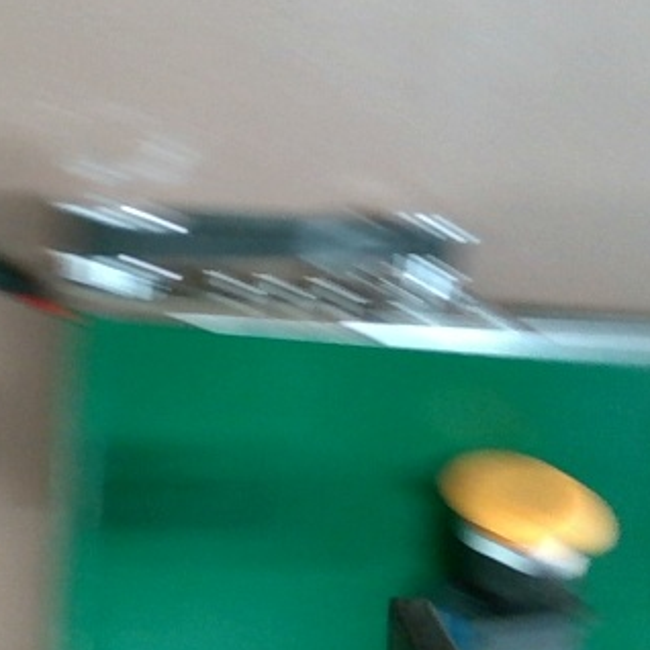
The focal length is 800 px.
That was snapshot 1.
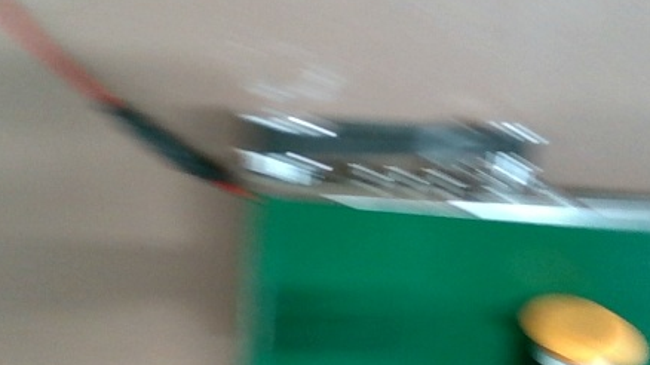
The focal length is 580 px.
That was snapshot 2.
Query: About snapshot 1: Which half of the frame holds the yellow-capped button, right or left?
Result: right
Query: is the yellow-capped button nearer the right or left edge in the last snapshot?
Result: right
